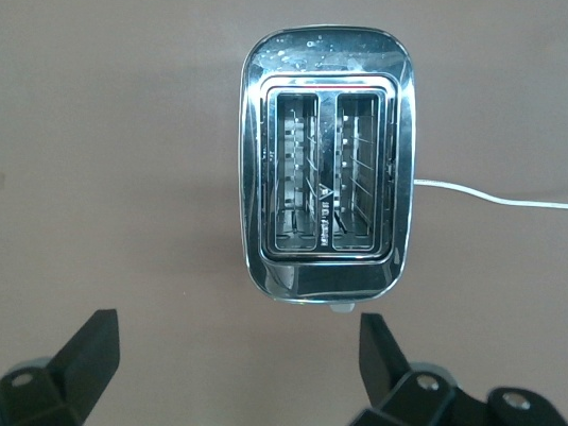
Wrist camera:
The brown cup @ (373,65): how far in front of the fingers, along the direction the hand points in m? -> I don't see the brown cup anywhere in the frame.
